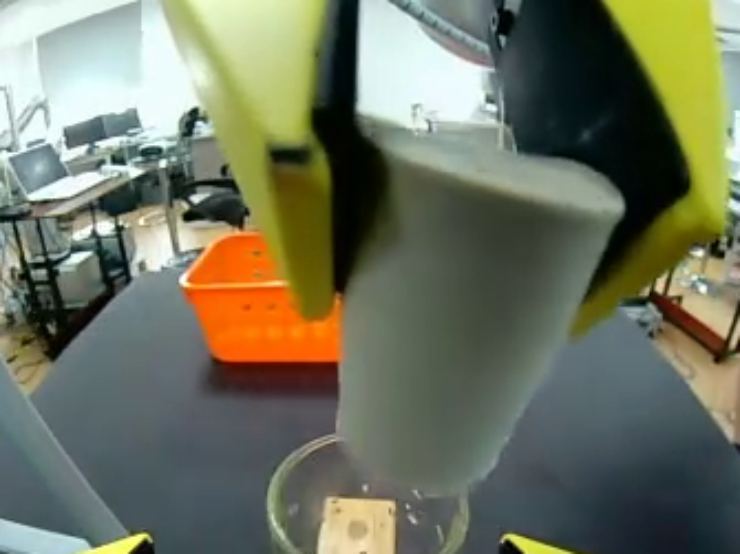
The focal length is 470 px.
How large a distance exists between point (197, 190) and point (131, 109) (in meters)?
3.292

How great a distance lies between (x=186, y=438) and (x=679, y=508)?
390 millimetres

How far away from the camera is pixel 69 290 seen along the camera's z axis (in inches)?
84.45

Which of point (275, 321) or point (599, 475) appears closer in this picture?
point (599, 475)

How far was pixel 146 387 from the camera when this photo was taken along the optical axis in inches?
15.63

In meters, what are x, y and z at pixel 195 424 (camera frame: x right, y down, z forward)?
(-0.143, 0.118, 0.351)

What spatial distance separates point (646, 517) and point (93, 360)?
536 mm

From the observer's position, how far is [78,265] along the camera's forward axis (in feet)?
7.102

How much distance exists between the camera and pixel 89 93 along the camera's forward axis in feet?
15.442

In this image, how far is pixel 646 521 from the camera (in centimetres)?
25.5

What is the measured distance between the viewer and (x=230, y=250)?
518 millimetres

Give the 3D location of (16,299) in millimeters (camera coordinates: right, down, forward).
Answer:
(-2056, 26, 2195)

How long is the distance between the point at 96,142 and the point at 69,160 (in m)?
0.477

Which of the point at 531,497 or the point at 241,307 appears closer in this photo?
the point at 531,497

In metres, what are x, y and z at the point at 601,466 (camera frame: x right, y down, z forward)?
(0.183, 0.136, 0.308)

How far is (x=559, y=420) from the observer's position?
0.360 meters

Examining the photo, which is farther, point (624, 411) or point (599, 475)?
point (624, 411)

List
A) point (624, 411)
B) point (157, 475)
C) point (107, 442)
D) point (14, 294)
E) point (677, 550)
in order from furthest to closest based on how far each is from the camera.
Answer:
point (14, 294) → point (624, 411) → point (107, 442) → point (157, 475) → point (677, 550)

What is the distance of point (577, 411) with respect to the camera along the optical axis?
1.219 ft

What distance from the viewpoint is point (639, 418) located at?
36.1cm

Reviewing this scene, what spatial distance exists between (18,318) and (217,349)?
2.612m

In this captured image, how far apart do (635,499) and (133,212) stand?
4789 millimetres

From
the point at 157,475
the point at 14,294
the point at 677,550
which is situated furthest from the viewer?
the point at 14,294
